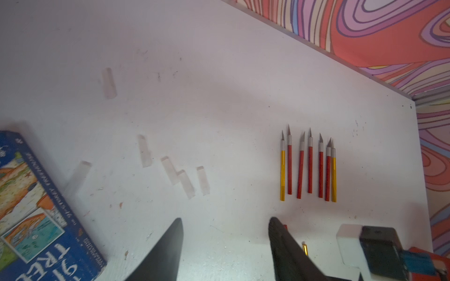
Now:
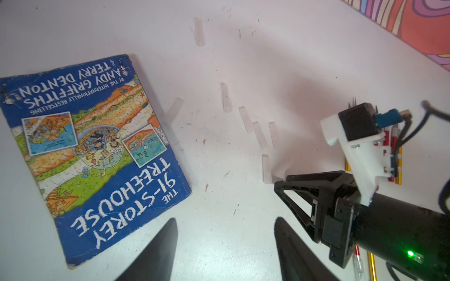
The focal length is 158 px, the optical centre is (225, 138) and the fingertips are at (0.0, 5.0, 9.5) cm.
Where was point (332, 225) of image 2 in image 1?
out of view
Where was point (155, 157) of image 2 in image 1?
[48, 245]
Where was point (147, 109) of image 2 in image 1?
[35, 191]
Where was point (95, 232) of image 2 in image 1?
out of view
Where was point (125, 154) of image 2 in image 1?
[6, 252]
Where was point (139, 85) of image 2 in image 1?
[23, 163]
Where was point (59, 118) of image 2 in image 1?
out of view
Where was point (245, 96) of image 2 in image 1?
[168, 144]
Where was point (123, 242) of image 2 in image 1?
out of view
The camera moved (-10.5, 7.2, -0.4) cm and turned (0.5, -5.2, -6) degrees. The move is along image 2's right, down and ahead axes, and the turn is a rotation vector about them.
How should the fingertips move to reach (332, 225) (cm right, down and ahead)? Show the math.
Same point in image 1: out of view, so can't triangulate
Depth by eye ≈ 16.5 cm
Right of the camera ≈ 11.2 cm
Down from the camera ≈ 8.6 cm
Offset = (right, down, depth) - fingertips = (11.2, 8.6, 16.5) - (0.0, 5.0, 9.5) = (11.2, 3.6, 7.0) cm
Between the fingers? no
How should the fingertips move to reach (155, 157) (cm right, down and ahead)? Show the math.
Same point in image 1: (48, 245)
Lens distortion: small
Corrected for the turn = (48, 245) rotated by (-0.5, 5.2, 6) degrees = (68, 220)
Disparity in x = 68 - 155 = -87 px
Pixels from centre = 68 - 225 = -157 px
Depth = (focal length * move right - pixels from centre * move ahead) / disparity = (158 * (-10.5) - (-157) * (-0.4)) / (-87) = (-1659 - 62.8) / (-87) = -1721.8 / (-87) = 19.8 cm
Right of the camera ≈ -8.9 cm
Down from the camera ≈ 2.3 cm
Offset = (right, down, depth) - fingertips = (-8.9, 2.3, 19.8) - (0.0, 5.0, 9.5) = (-8.9, -2.7, 10.3) cm
Between the fingers? no
